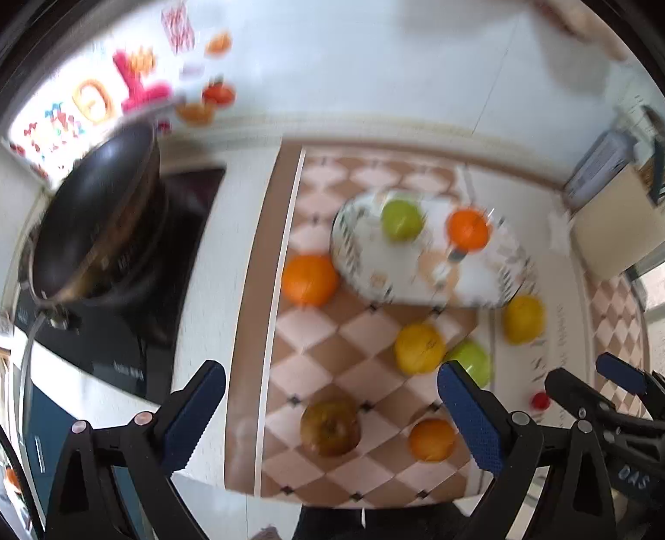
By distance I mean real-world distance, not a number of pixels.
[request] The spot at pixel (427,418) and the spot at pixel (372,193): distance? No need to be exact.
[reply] It's about 293 millimetres.
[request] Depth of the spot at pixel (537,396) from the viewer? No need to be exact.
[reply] 247 millimetres, roughly.
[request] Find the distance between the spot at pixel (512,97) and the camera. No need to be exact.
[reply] Depth: 289 millimetres.
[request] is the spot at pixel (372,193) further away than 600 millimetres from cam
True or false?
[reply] false
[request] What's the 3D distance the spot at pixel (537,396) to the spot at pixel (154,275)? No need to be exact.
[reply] Close to 579 millimetres.
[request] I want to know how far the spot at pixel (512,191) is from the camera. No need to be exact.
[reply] Somewhere near 393 millimetres.
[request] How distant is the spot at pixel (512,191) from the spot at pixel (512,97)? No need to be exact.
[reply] I'd say 176 millimetres.
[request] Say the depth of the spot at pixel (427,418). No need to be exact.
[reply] Its depth is about 241 millimetres.
